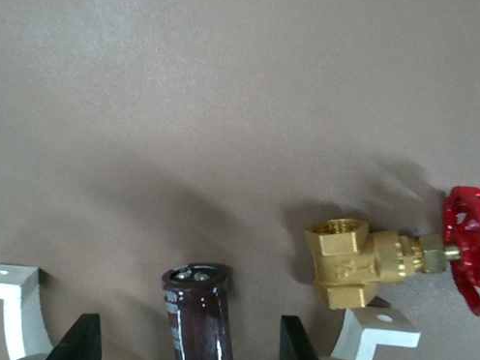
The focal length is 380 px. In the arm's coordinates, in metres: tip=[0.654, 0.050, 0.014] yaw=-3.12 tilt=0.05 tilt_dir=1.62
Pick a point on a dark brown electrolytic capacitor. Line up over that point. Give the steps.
Dark brown electrolytic capacitor: pixel (200, 351)
Going straight down, the gripper lands at: (189, 341)
Error right in the picture: about 0.005 m
Error up in the picture: about -0.002 m
Picture right, in the arm's axes = (cos(yaw), sin(yaw)) = (cos(-3.12), sin(-3.12)) = (-1.000, -0.022)
Picture up, in the arm's axes = (-sin(yaw), cos(yaw)) = (0.022, -1.000)
Move = error right * picture right + error up * picture up = 0.005 * (-1.000, -0.022) + (-0.002) * (0.022, -1.000) = (-0.005, 0.002) m
Target = tip + move = (0.654, 0.050) + (-0.005, 0.002) = (0.649, 0.052) m
Distance to move = sqrt((-0.005)^2 + 0.002^2) = 0.005 m
Lined up before moving (within 0.02 m)? 0.005 < 0.02, so yes
